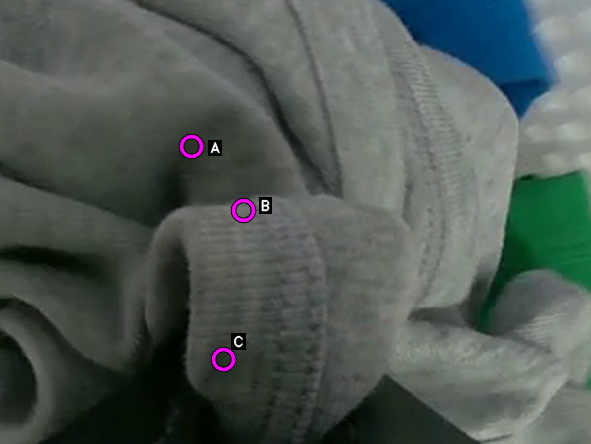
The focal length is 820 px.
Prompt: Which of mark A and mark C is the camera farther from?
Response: mark A

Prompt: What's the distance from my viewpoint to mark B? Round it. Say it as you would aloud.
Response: ten centimetres

